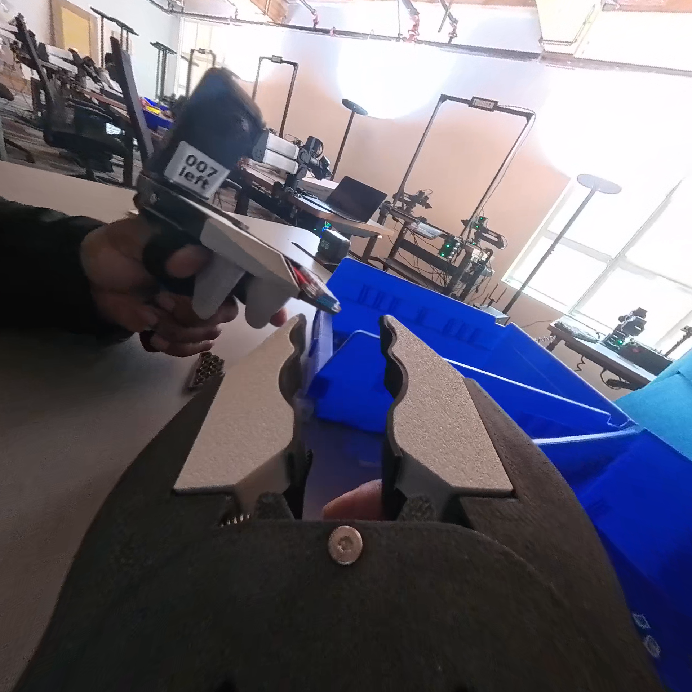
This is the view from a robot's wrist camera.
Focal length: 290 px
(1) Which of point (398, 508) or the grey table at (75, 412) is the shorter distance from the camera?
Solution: point (398, 508)
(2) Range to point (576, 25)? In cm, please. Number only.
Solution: 252
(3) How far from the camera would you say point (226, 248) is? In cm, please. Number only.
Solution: 15
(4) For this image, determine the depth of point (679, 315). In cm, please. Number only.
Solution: 278
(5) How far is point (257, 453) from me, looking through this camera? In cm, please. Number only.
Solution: 7
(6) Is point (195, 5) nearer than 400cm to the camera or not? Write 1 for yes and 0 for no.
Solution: 0
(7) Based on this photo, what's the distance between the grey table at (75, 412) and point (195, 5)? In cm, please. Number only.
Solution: 793
